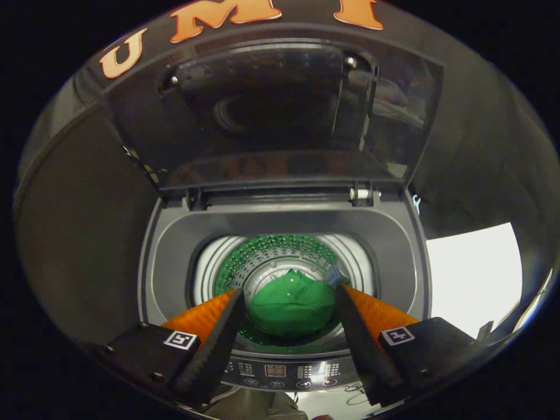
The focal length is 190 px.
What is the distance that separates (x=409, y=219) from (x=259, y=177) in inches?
10.35

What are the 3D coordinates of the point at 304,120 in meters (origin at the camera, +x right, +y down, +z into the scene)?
(0.030, -0.133, 0.216)

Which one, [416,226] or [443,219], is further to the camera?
[443,219]

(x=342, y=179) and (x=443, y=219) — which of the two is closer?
(x=342, y=179)

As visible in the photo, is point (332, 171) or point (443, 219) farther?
point (443, 219)

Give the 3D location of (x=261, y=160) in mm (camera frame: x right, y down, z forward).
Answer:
(-28, -85, 269)

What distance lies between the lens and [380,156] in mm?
254

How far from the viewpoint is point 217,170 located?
28.2cm

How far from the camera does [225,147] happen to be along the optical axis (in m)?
0.250

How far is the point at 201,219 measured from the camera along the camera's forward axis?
0.891 ft

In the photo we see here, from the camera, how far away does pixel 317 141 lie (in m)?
0.242

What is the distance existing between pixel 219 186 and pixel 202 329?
26.4cm

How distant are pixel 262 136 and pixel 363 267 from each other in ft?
0.920

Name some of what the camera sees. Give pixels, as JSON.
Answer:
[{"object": "control panel", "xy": [277, 370]}, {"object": "green garment", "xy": [293, 304]}, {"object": "drum", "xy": [237, 263]}, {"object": "washing machine", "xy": [284, 233]}]

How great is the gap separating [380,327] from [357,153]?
0.258 meters

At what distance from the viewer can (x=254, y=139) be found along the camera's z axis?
24.1cm

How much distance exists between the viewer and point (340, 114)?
0.206 metres

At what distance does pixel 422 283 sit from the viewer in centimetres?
19.4
